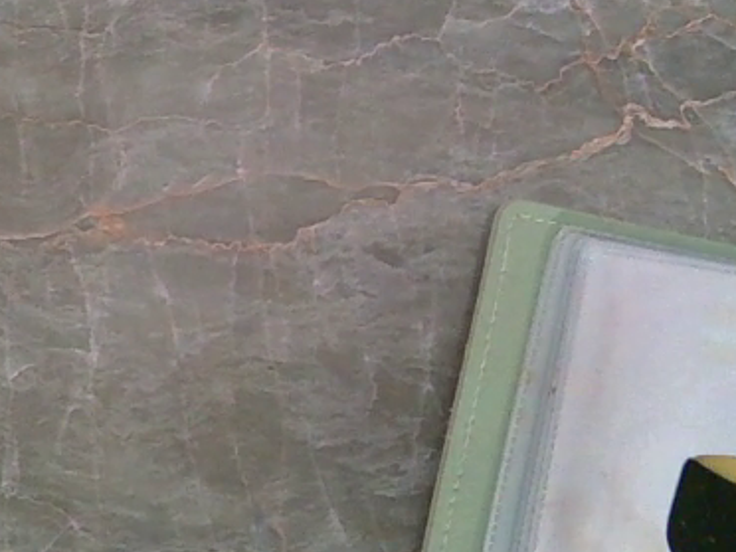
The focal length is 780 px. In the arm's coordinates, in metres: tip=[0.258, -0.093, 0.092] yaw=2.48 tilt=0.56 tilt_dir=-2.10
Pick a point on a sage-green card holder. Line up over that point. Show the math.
Sage-green card holder: pixel (632, 349)
Going straight down, the gripper lands at: (324, 403)
Gap right in the picture ~ 0.063 m
Gap up in the picture ~ 0.012 m
Picture right, in the arm's axes = (cos(yaw), sin(yaw)) = (cos(2.48), sin(2.48)) = (-0.789, 0.614)
Picture up, in the arm's axes = (-sin(yaw), cos(yaw)) = (-0.614, -0.789)
Move = gap right * picture right + gap up * picture up = 0.063 * (-0.789, 0.614) + 0.012 * (-0.614, -0.789) = (-0.057, 0.029) m
Target = tip + move = (0.258, -0.093) + (-0.057, 0.029) = (0.201, -0.064) m
Length of the move = sqrt((-0.057)**2 + 0.029**2) = 0.064 m
Lined up already (within 0.02 m)? 0.064 >= 0.02, so no
